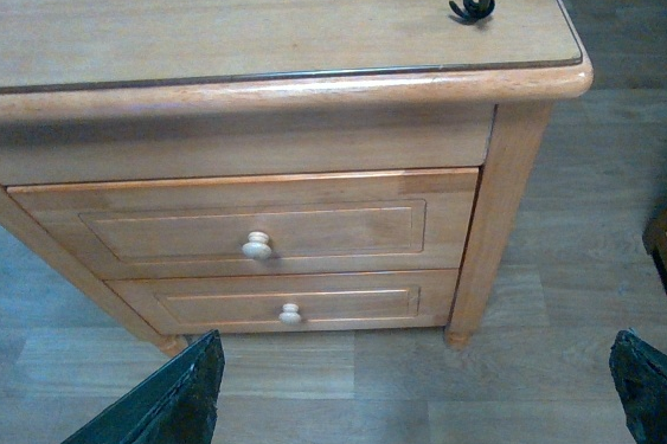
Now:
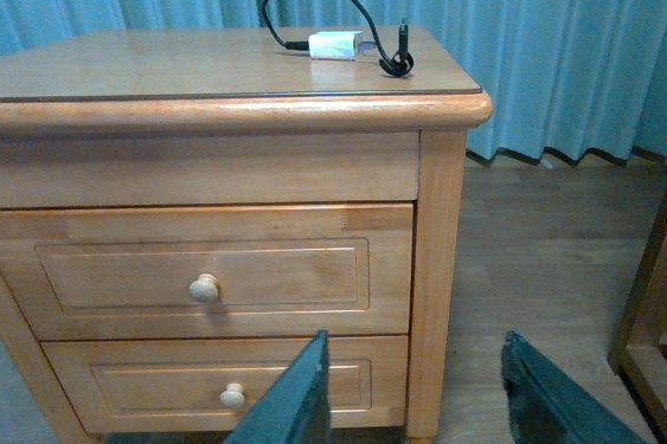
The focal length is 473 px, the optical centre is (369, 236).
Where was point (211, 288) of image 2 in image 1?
[262, 247]
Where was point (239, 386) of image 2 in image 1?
[295, 306]
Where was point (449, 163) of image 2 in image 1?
[526, 131]
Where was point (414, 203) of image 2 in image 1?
[480, 167]
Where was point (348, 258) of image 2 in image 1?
[404, 215]
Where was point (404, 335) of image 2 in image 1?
[455, 269]
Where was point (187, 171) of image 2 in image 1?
[227, 147]
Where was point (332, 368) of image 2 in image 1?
[382, 292]
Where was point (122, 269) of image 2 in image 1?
[171, 229]
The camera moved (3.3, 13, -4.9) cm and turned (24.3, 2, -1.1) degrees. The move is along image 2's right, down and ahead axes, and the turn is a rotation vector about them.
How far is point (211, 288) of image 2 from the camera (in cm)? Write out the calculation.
Match in image 1: (262, 247)
Lens distortion: small
Corrected for the turn = (262, 247) rotated by (-24.3, -2, 1.1) degrees = (229, 461)
Disparity in y = 461 − 288 = 173 px
Pixels from centre = 461 − 236 = 225 px
Depth = (focal length × move down − pixels from centre × move ahead) ÷ disparity = (473 × 13 − 225 × (-4.9)) ÷ 173 = (6149 − (-1102.5)) ÷ 173 = 7251.5 ÷ 173 = 41.9 cm
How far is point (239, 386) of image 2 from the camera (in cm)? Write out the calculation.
Match in image 1: (295, 306)
Lens distortion: small
Corrected for the turn = (295, 306) rotated by (-24.3, -2, 1.1) degrees = (259, 539)
Disparity in y = 539 − 386 = 153 px
Pixels from centre = 539 − 236 = 303 px
Depth = (focal length × move down − pixels from centre × move ahead) ÷ disparity = (473 × 13 − 303 × (-4.9)) ÷ 153 = (6149 − (-1484.7)) ÷ 153 = 7633.7 ÷ 153 = 49.9 cm
